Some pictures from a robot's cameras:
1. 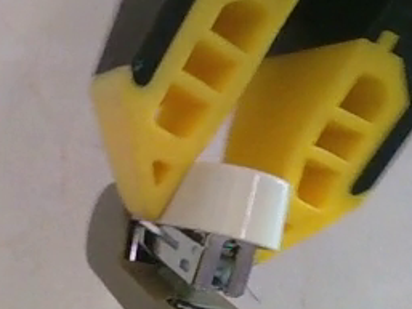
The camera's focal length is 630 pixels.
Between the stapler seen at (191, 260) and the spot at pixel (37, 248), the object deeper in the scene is the spot at pixel (37, 248).
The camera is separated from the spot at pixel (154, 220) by 5.9 in.
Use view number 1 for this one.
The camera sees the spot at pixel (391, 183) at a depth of 13.8 in.
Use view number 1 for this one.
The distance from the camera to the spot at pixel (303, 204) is 6.1 in.
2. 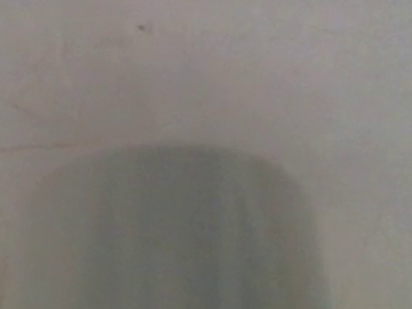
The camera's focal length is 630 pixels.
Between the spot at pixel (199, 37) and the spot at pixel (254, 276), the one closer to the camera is the spot at pixel (254, 276).
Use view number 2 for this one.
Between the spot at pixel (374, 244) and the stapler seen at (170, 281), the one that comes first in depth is the stapler seen at (170, 281).
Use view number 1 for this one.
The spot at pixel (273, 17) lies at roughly 5.4 in from the camera.
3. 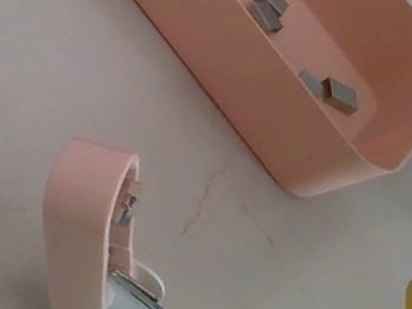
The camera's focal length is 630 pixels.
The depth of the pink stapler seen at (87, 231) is 5.3 in.
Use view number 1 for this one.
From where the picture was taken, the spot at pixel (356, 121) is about 5.9 in away.
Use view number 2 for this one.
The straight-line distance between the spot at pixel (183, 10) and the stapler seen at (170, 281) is 2.0 in.
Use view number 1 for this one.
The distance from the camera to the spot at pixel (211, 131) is 5.7 in.
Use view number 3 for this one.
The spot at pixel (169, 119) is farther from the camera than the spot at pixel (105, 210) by 4.8 in.
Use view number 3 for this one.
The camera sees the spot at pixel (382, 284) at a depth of 11.5 in.
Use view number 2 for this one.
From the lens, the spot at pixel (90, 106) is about 3.8 in away.
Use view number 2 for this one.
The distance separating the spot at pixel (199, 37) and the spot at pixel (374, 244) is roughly 1.7 in.
